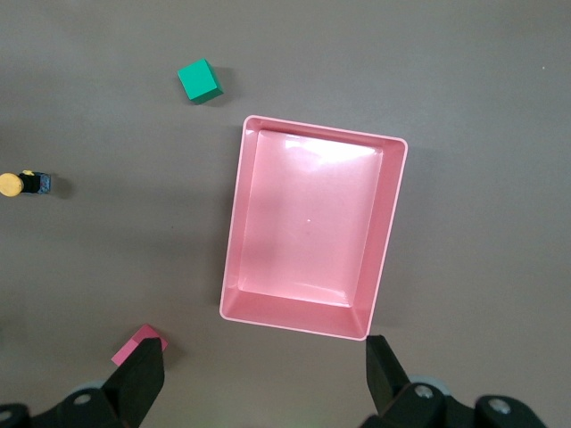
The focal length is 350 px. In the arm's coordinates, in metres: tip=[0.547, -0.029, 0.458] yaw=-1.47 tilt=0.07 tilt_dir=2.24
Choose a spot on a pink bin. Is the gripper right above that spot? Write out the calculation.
Pink bin: pixel (235, 241)
Where the gripper would land: (294, 209)
Offset right in the picture: about -0.095 m
Offset up in the picture: about -0.043 m
Picture right, in the arm's axes = (cos(yaw), sin(yaw)) = (cos(-1.47), sin(-1.47)) = (0.101, -0.995)
Picture up, in the arm's axes = (-sin(yaw), cos(yaw)) = (0.995, 0.101)
Move = offset right * picture right + offset up * picture up = -0.095 * (0.101, -0.995) + (-0.043) * (0.995, 0.101) = (-0.052, 0.090) m
Goal = tip + move = (0.547, -0.029) + (-0.052, 0.090) = (0.495, 0.061) m
Distance to move = sqrt((-0.052)^2 + 0.090^2) = 0.104 m
Lined up (within 0.02 m)? 0.104 >= 0.02, so no
